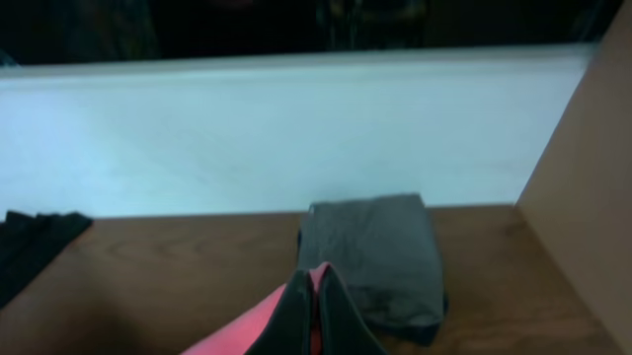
straight-line distance point (486,247) to point (30,27) (inches):
39.8
point (62,165)/point (342,318) farther from lens:
point (62,165)
point (486,247) minus point (30,27) depth (inches):
5.4
3D dist point (614,237) to point (62,165) (inches):
43.2
distance camera to point (371,48) (inches):
23.9
